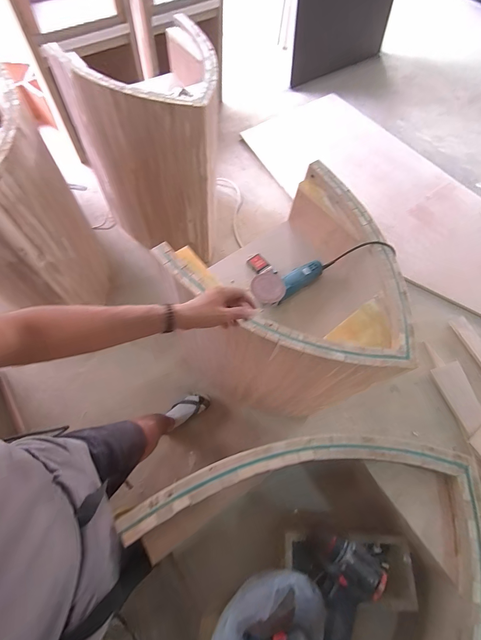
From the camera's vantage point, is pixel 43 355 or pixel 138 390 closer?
pixel 43 355

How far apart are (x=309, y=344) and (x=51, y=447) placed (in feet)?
1.740

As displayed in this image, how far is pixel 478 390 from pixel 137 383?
1972mm

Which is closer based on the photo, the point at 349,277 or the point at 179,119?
the point at 349,277

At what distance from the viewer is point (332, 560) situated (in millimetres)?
550

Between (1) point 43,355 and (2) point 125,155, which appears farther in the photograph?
(2) point 125,155

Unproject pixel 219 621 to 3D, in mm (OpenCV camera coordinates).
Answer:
(-36, 517, 515)

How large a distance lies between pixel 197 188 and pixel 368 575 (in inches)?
58.63

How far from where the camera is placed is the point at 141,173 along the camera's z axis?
147.3cm

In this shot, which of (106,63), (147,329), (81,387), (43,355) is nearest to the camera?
(43,355)

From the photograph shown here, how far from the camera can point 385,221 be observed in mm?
2202

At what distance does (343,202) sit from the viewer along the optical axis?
2.977ft

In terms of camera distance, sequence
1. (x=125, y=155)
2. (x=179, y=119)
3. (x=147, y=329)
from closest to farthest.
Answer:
(x=147, y=329), (x=179, y=119), (x=125, y=155)

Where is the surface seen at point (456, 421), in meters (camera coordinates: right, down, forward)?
(1.132, 0.534, 1.572)

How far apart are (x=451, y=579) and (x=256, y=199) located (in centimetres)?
232.6

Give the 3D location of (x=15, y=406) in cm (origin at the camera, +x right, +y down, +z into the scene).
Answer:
(-110.8, 42.4, 147.6)

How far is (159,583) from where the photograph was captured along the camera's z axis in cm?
112.5

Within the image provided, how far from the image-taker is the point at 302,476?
0.764m

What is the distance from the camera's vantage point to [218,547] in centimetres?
114.6

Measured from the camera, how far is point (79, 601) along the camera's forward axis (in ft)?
1.285

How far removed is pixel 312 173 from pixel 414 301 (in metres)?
1.386

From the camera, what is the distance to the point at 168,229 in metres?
1.725

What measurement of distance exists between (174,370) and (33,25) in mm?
2232
